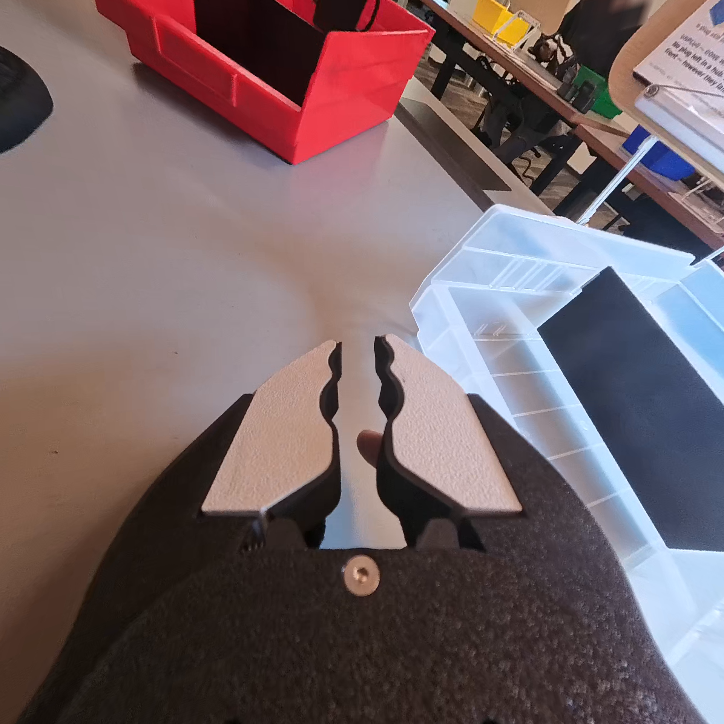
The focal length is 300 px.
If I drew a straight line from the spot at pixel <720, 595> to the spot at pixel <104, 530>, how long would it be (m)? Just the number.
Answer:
0.284
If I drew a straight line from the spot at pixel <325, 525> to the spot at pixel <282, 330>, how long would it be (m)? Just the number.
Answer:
0.116
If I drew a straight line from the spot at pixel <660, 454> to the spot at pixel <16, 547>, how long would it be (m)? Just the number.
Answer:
0.342
